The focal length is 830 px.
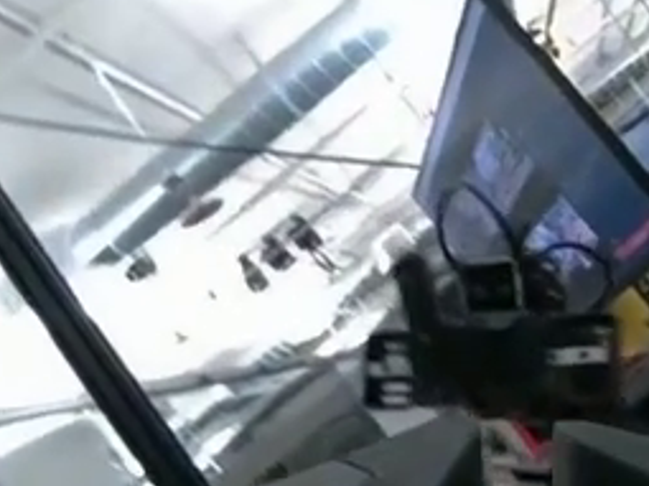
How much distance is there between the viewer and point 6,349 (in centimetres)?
489.2

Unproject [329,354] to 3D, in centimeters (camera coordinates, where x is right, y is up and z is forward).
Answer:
(4.9, -76.0, 562.0)

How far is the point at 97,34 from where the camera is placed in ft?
13.21

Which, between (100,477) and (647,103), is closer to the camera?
(100,477)

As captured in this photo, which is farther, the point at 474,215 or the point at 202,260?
the point at 202,260

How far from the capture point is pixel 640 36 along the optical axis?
5.21m

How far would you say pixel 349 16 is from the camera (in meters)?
4.82

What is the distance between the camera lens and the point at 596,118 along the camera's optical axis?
3.276 feet

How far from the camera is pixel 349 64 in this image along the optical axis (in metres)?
4.99

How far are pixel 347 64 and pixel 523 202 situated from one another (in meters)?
3.80

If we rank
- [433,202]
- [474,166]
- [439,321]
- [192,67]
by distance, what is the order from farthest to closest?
[192,67] > [433,202] > [474,166] > [439,321]

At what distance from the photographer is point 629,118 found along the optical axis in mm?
5273

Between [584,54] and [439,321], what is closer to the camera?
[439,321]

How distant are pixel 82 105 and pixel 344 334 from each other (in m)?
2.23

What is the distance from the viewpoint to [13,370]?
16.056ft

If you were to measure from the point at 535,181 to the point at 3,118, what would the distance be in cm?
343.0

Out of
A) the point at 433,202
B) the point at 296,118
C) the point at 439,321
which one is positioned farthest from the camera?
the point at 296,118

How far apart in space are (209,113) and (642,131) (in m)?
2.75

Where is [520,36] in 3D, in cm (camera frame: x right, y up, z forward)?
(24.8, 25.8, 103.5)

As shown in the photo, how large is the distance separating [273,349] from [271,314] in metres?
0.24

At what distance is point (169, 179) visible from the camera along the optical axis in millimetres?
5100

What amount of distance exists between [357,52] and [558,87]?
13.277 ft

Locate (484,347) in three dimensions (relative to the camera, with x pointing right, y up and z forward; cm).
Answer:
(9.9, -6.4, 50.0)
